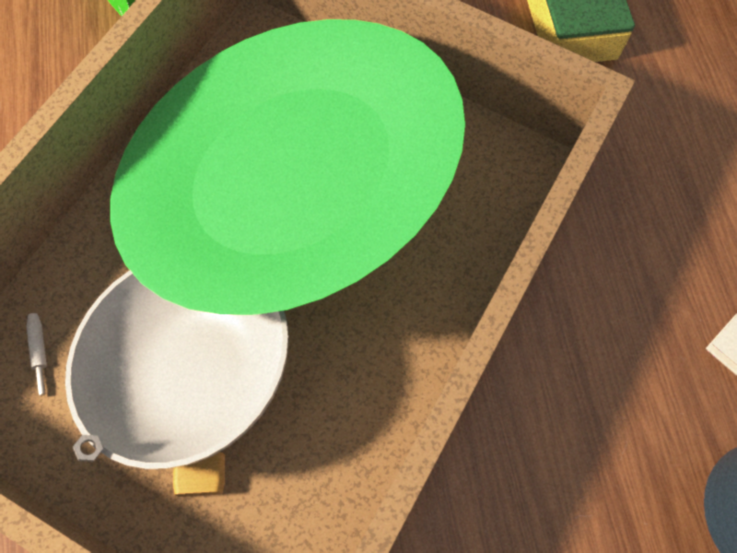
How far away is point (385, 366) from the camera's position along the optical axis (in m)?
0.475

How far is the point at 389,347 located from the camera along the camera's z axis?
480 millimetres

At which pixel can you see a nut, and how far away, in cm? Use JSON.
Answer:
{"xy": [92, 440], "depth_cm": 40.6}

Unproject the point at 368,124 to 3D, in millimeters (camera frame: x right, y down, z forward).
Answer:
(0, -93, 472)

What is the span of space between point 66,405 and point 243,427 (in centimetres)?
12.9

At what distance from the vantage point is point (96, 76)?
0.467 metres

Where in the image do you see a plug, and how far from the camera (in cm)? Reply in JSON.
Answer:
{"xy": [37, 349], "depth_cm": 46.4}

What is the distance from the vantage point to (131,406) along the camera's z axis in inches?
17.80

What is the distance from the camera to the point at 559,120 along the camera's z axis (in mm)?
522

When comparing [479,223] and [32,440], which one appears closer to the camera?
[32,440]

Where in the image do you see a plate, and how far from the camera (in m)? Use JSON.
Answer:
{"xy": [287, 167], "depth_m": 0.472}

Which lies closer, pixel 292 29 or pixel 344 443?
pixel 344 443

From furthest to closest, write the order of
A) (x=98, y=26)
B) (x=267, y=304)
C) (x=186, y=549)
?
(x=98, y=26), (x=186, y=549), (x=267, y=304)

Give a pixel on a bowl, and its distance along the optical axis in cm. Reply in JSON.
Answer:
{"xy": [169, 376], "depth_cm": 46.2}

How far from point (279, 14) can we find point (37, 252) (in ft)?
0.813

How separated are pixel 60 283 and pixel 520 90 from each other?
1.073ft

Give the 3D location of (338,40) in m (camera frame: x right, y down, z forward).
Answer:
(-0.020, -0.155, 0.503)

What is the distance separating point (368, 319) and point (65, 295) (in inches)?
7.58

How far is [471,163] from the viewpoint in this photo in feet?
1.751

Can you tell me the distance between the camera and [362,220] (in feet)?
1.412

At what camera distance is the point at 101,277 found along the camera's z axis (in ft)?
1.615
